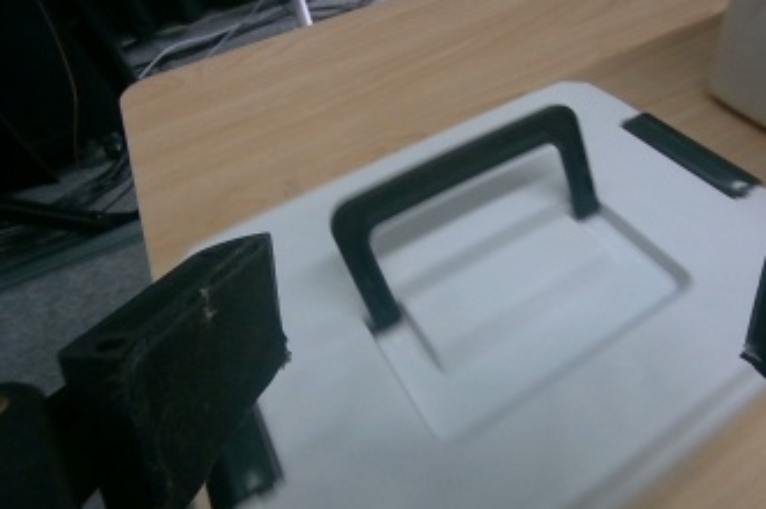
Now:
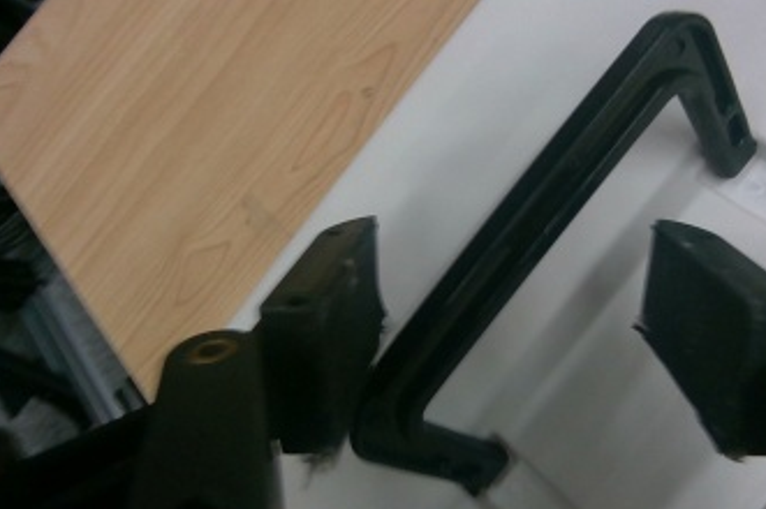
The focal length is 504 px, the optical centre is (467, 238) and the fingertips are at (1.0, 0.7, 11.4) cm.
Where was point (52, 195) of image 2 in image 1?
[154, 145]
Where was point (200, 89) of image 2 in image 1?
[291, 121]
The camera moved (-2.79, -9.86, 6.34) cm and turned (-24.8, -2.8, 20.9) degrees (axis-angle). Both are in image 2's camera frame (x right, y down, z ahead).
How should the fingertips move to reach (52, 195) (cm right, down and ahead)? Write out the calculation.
In image 1: (154, 145)
Lens distortion: small
With the camera's turn undone = (154, 145) rotated by (24.8, 2.8, -20.9) degrees = (92, 35)
Shift in y = 35 - 195 = -160 px
Pixels from centre = 35 - 238 = -203 px
Depth = (focal length * move down - pixels from centre * move ahead) / shift = (504 * (-9.86) - (-203) * 6.34) / (-160) = (-4969.44 - (-1287.02)) / (-160) = -3682.42 / (-160) = 23.0 cm
Right of the camera ≈ -19.2 cm
Down from the camera ≈ -2.0 cm
From the fingertips = (right, down, depth) - fingertips = (-19.2, -2.0, 23.0) - (1.0, 0.7, 11.4) = (-20.2, -2.7, 11.6) cm
If I closed now, would that point be between the fingertips? no
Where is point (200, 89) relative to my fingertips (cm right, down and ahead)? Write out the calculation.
In image 1: (291, 121)
Lens distortion: small
With the camera's turn undone = (291, 121) rotated by (24.8, 2.8, -20.9) degrees = (209, -54)
Shift in y = -54 - 89 = -143 px
Pixels from centre = -54 - 238 = -292 px
Depth = (focal length * move down - pixels from centre * move ahead) / shift = (504 * (-9.86) - (-292) * 6.34) / (-143) = (-4969.44 - (-1851.28)) / (-143) = -3118.16 / (-143) = 21.8 cm
Right of the camera ≈ -11.7 cm
Down from the camera ≈ -6.5 cm
From the fingertips = (right, down, depth) - fingertips = (-11.7, -6.5, 21.8) - (1.0, 0.7, 11.4) = (-12.7, -7.2, 10.4) cm
If I closed now, would that point be between the fingertips? no
